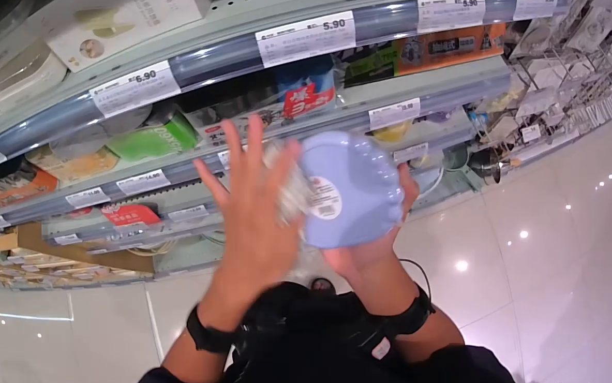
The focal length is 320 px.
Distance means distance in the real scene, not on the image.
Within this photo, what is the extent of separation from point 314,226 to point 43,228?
0.844 meters

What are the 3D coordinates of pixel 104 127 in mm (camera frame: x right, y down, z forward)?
(-253, -74, 338)

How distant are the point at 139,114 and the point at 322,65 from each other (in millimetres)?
245

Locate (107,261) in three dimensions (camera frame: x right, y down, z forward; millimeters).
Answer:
(-753, 298, 1040)

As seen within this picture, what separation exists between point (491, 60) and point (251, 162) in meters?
0.514

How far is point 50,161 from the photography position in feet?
1.276

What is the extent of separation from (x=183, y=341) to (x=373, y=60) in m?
0.465

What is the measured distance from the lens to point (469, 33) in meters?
0.441

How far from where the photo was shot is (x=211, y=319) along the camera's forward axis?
298 millimetres

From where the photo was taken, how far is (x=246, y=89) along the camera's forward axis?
1.224ft

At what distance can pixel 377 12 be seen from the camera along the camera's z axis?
256 mm

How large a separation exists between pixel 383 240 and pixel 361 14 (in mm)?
204

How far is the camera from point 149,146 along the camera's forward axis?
0.467m

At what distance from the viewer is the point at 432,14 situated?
10.38 inches

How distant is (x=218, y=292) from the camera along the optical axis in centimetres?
29.7

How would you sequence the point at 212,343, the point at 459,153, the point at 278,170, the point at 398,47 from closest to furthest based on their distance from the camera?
the point at 278,170 → the point at 212,343 → the point at 398,47 → the point at 459,153

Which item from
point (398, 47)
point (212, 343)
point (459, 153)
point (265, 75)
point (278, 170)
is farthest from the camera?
point (459, 153)

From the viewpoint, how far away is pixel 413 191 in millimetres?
260

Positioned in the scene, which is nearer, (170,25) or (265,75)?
(170,25)

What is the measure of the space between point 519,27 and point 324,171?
577mm

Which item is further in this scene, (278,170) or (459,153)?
(459,153)

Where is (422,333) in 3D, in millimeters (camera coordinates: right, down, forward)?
(139, 170, 332)

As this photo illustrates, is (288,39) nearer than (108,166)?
Yes
